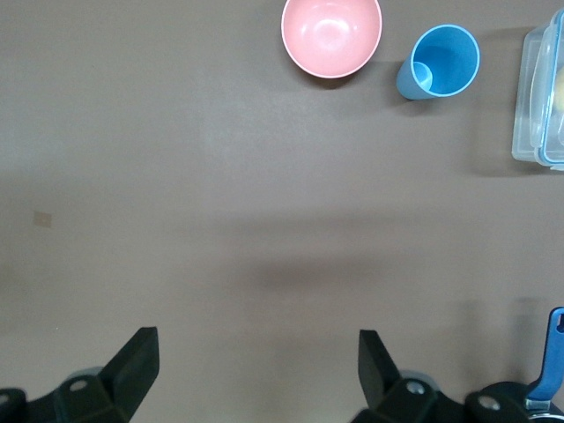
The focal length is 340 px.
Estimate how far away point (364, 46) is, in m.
0.479
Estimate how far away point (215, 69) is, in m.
0.518
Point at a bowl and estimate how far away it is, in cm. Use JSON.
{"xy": [330, 35], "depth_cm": 49.7}
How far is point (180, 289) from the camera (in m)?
0.571
